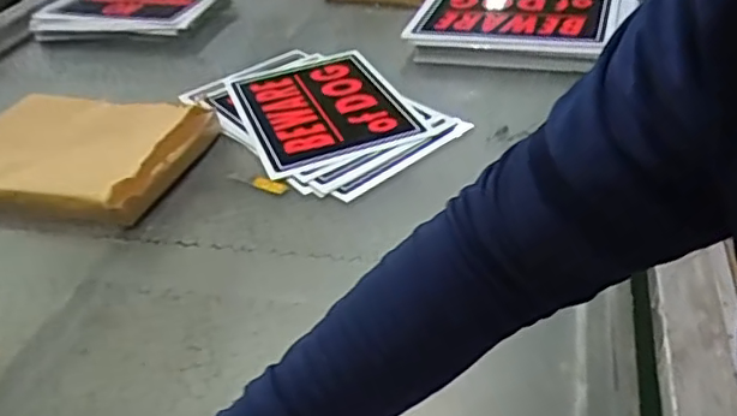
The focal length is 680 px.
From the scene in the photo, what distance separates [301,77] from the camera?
46.84 inches

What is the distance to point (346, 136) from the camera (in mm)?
1046

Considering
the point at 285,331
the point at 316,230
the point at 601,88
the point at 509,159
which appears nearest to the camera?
the point at 601,88

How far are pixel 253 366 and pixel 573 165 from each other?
0.436 metres

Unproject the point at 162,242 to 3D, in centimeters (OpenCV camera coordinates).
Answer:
(-25.4, 4.2, 83.7)

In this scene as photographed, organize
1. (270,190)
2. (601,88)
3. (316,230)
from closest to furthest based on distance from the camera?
1. (601,88)
2. (316,230)
3. (270,190)

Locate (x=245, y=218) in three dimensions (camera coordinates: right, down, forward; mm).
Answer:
(-155, 13, 853)

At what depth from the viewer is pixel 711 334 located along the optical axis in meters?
0.655

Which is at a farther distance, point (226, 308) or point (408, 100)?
point (408, 100)

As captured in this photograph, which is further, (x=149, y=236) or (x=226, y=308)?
(x=149, y=236)

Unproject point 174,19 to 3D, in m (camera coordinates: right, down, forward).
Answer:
(-0.406, -0.393, 1.418)

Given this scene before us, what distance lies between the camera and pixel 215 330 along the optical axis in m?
0.707

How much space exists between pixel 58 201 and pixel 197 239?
0.657 ft

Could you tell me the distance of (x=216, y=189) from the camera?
0.930 meters

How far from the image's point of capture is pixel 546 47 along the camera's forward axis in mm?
1146

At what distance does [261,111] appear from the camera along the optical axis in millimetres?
1110

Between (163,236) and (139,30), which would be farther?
(139,30)

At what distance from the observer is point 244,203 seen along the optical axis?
88.1cm

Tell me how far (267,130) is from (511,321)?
711 mm

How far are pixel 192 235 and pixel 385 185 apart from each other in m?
0.257

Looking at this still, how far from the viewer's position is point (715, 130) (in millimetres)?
250

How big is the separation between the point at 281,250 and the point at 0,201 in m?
0.402

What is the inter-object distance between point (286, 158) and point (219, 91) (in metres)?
0.273
